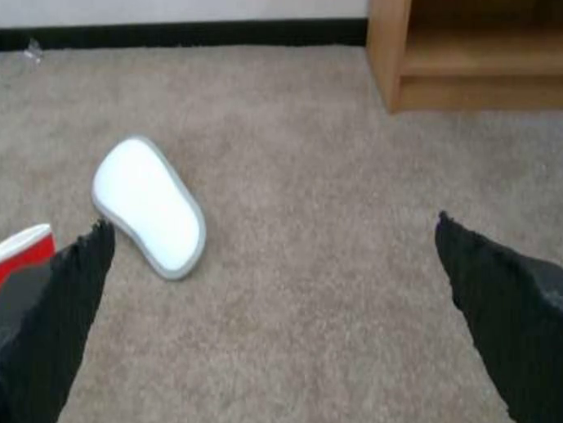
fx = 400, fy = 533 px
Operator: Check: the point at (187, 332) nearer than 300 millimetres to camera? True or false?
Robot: False.
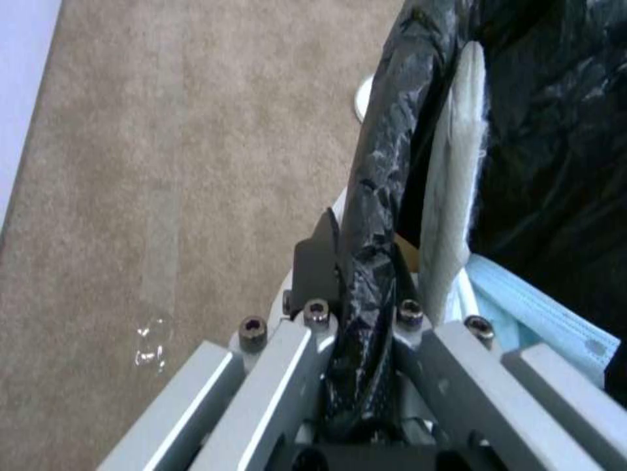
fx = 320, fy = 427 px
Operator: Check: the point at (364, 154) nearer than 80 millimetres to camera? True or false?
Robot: False.
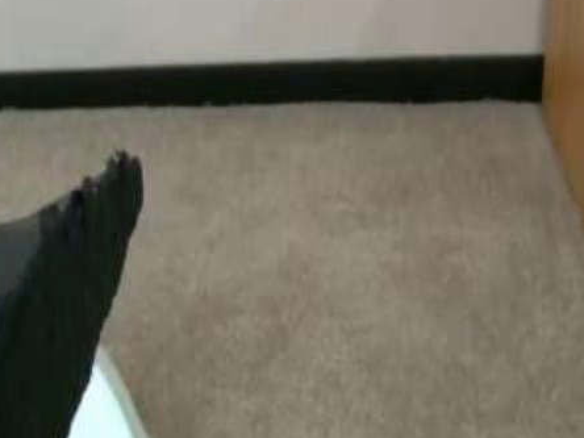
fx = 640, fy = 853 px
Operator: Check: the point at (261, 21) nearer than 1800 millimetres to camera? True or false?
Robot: True.
